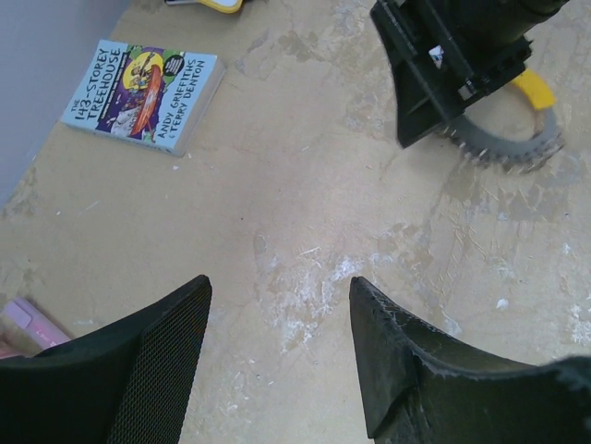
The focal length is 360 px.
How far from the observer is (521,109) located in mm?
344

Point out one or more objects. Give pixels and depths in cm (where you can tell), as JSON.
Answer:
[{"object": "keyring", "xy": [512, 149]}, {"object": "book", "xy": [143, 88], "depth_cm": 45.5}]

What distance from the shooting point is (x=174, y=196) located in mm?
410

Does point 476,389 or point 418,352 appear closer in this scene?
point 476,389

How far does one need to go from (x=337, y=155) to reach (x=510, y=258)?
18.7cm

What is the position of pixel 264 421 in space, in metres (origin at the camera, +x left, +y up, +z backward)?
(0.031, -0.168, -0.306)

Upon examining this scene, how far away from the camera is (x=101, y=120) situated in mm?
457

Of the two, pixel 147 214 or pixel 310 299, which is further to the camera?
pixel 147 214

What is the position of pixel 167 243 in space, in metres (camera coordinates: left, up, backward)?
(0.145, -0.020, -0.391)

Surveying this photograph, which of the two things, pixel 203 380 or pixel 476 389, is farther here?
pixel 203 380

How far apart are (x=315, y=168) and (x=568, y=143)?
0.235m

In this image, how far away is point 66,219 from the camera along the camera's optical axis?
1.442 ft

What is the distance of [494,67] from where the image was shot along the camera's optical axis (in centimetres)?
24.7

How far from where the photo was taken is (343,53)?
0.421 meters

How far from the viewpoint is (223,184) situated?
399 mm

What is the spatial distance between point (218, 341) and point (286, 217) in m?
0.137

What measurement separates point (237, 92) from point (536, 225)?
0.350m

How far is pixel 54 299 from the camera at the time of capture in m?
0.403
